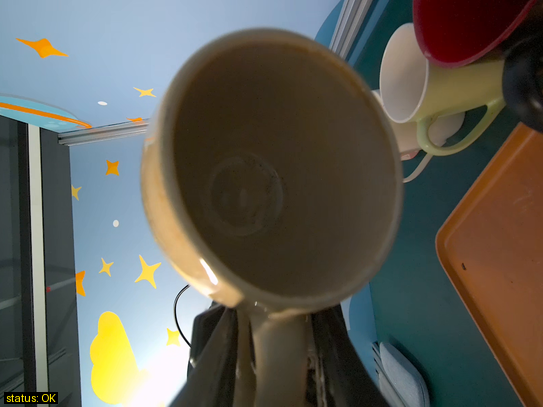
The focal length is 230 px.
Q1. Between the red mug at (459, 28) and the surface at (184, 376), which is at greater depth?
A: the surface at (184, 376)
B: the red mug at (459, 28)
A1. A

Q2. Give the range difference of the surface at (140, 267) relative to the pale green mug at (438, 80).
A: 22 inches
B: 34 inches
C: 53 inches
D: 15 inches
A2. A

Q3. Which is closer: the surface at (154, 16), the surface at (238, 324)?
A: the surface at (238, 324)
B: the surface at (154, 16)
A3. A

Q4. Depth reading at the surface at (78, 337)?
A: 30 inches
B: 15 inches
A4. A

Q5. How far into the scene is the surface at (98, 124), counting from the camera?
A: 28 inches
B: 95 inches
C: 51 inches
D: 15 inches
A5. A

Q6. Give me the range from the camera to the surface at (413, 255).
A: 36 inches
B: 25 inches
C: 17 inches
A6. C

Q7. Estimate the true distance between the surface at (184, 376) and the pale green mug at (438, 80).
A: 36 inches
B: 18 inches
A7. A

